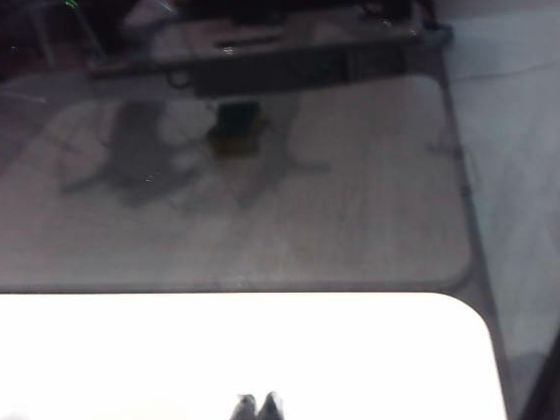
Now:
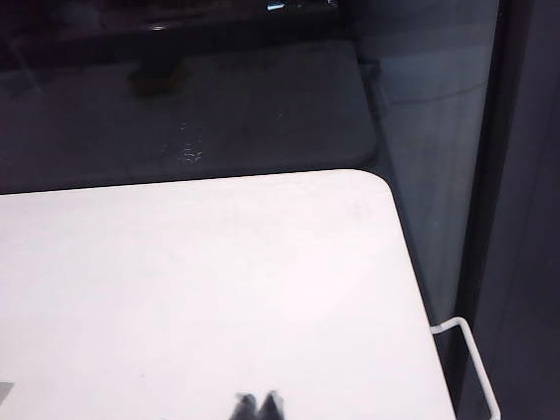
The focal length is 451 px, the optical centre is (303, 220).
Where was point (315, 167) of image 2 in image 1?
[406, 287]
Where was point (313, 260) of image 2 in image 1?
out of view
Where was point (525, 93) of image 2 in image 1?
out of view
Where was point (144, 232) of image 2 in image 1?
[238, 371]
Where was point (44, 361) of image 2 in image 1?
out of view
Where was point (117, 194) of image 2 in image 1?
[208, 308]
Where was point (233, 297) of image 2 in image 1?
out of view
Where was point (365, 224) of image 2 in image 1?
[465, 392]
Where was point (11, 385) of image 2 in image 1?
out of view
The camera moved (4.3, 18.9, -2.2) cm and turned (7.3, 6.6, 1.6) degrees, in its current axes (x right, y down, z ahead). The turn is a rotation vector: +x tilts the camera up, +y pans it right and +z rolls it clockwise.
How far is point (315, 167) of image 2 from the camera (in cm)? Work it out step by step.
Match in image 1: (406, 287)
Lens distortion: small
With the camera's turn undone = (406, 287) rotated by (-7.3, -6.6, -1.6) degrees = (357, 343)
Shift in y = 343 - 167 = 176 px
Pixels from centre = 343 - 220 = 123 px
Depth = (focal length × move down - pixels from centre × move ahead) / shift = (451 × 18.9 - 123 × (-2.2)) / 176 = (8523.9 - (-270.6)) / 176 = 8794.5 / 176 = 50.0 cm
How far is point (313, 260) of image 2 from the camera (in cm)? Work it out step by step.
Match in image 1: out of view, so can't triangulate
Depth ≈ 37.1 cm
